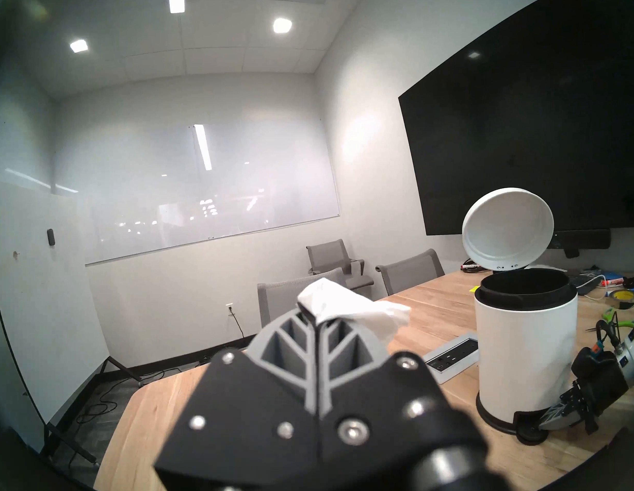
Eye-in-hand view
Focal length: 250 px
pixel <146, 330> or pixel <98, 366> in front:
pixel <98, 366>
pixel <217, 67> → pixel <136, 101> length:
0.94 metres
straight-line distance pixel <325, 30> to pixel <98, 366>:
3.77 metres
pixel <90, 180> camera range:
2.15 metres
